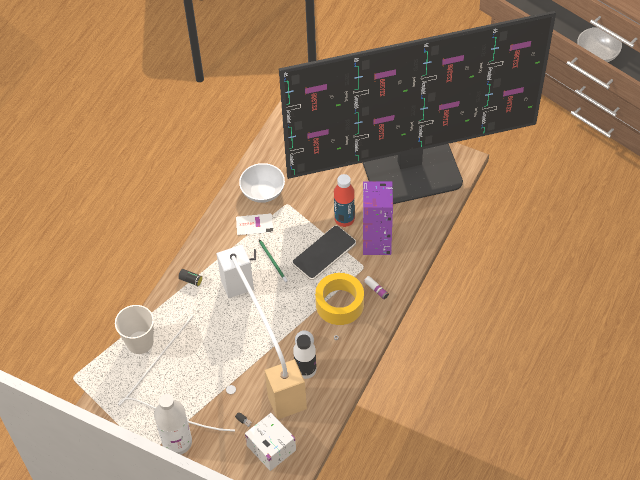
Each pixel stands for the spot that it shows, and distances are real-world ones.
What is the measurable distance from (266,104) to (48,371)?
1.16 metres

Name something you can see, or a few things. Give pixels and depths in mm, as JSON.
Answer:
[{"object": "bottle", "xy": [305, 356], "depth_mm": 2772}, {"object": "battery", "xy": [190, 277], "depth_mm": 2975}]

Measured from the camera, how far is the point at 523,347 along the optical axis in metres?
3.74

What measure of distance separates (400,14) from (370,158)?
5.061ft

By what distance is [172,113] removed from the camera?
4263mm

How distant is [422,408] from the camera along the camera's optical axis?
11.935 feet

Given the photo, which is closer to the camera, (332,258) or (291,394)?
(291,394)

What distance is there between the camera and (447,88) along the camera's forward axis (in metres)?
2.93

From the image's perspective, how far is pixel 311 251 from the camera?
3.03m

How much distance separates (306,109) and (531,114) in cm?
58.1

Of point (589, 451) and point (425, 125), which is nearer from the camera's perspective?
point (425, 125)

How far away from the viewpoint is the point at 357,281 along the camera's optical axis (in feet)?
9.61

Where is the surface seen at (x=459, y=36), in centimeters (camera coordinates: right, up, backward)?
(30.1, 44.0, -279.2)

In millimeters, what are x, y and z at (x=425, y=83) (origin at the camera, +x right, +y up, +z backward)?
(236, 350, -2893)

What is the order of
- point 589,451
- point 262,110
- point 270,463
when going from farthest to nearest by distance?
point 262,110
point 589,451
point 270,463

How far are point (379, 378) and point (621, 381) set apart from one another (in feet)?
2.25

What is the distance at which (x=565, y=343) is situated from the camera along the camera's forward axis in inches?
147.36

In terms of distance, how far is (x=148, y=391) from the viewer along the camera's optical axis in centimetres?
284.1
